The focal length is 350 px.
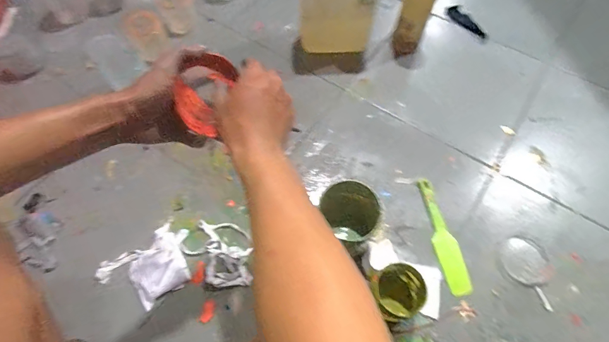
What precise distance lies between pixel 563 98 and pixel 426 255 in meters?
0.54

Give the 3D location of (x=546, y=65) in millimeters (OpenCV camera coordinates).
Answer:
(616, -267, 899)

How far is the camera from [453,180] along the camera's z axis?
2.602 ft

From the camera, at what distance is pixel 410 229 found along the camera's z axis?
28.94 inches

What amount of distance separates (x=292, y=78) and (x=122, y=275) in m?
0.61

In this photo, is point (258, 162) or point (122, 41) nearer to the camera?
point (258, 162)

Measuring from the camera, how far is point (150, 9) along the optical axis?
0.91 metres

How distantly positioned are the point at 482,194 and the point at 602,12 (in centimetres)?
75.0

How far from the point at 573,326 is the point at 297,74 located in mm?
815

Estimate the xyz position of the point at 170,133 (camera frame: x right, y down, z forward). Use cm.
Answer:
(-15.6, -4.4, 41.2)

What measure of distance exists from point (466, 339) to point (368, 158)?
15.73 inches

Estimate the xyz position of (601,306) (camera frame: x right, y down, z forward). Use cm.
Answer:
(57.4, 26.3, 68.4)

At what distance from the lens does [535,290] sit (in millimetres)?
674

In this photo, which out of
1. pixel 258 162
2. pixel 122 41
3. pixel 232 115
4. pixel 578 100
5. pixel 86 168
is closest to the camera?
pixel 258 162

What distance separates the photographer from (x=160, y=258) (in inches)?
25.86

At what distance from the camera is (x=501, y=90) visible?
893 mm

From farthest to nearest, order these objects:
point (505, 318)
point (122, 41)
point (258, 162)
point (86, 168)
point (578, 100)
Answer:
point (122, 41) > point (578, 100) > point (86, 168) > point (505, 318) > point (258, 162)

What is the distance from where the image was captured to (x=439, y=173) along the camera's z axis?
0.79 meters

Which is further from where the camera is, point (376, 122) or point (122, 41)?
point (122, 41)

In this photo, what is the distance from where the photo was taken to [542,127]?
84.7 cm

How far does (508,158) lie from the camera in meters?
0.82

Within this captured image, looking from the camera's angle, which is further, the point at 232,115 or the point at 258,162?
the point at 232,115

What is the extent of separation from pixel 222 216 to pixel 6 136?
0.44m
